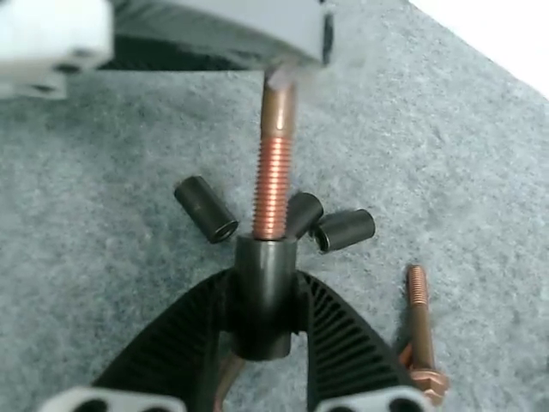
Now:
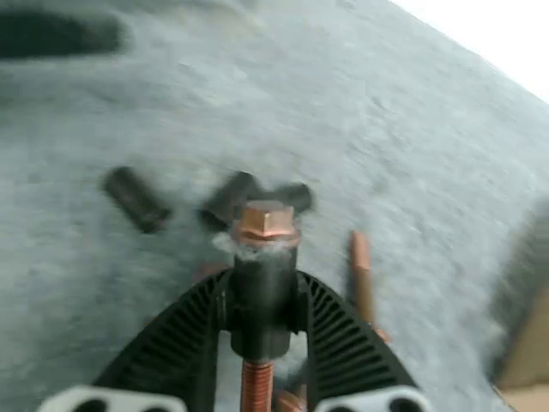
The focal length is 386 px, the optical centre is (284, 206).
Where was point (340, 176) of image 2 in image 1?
[400, 206]
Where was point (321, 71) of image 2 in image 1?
[386, 100]
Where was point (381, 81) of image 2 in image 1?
[444, 114]
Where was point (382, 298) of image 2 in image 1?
[437, 337]
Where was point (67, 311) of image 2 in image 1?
[134, 310]
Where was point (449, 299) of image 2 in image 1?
[506, 346]
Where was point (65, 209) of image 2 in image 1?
[140, 211]
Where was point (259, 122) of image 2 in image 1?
[324, 145]
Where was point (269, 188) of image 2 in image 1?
[332, 212]
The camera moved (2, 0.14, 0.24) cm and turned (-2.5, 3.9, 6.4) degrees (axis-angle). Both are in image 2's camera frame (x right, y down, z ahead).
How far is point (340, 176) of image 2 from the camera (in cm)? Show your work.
In image 1: (400, 206)
Lens distortion: small
Without the rotation = (400, 206) rotated by (2.5, -3.9, -6.4) degrees = (370, 178)
Disparity in x = 370 − 340 = 30 px
Pixels from centre = 370 − 284 = 86 px
Depth = (focal length × move right − pixels from centre × move ahead) / disparity = (386 × 2 − 86 × 0.24) / 30 = (772 − 20.64) / 30 = 751.36 / 30 = 25.0 cm
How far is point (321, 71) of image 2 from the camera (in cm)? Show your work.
In image 1: (386, 100)
Lens distortion: small
Without the rotation = (386, 100) rotated by (2.5, -3.9, -6.4) degrees = (346, 74)
Disparity in x = 346 − 321 = 25 px
Pixels from centre = 346 − 284 = 62 px
Depth = (focal length × move right − pixels from centre × move ahead) / disparity = (386 × 2 − 62 × 0.24) / 25 = (772 − 14.88) / 25 = 757.12 / 25 = 30.3 cm
